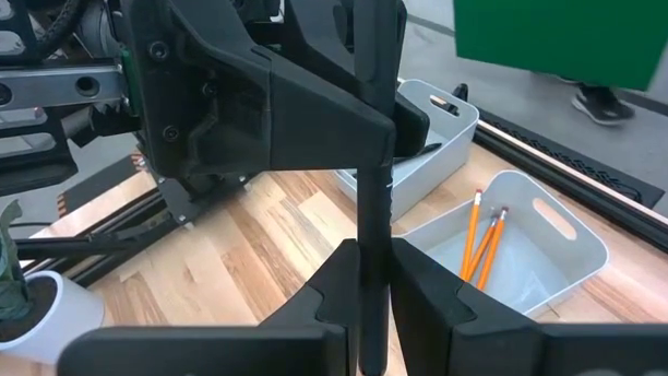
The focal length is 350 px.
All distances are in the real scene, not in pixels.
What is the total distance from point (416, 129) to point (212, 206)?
510 mm

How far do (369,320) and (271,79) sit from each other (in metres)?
0.07

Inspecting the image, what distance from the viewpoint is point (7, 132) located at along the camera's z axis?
10.3 centimetres

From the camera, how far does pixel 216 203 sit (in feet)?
1.86

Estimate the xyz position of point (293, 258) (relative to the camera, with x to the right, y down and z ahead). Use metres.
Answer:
(-0.055, 0.094, 0.478)

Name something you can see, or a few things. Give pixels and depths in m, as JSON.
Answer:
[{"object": "white bin", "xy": [557, 237], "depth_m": 0.377}]

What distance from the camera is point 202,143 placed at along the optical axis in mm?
116

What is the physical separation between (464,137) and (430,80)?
1784mm

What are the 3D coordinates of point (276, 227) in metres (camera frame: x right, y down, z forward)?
(-0.083, 0.058, 0.516)

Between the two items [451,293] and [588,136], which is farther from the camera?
[588,136]

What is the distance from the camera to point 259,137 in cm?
10.4

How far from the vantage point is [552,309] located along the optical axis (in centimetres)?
37.1

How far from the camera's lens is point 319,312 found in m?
0.06

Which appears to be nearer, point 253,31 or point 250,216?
point 253,31

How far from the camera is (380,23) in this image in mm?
81

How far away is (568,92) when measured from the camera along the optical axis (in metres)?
1.80

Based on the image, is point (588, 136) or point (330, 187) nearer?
point (330, 187)
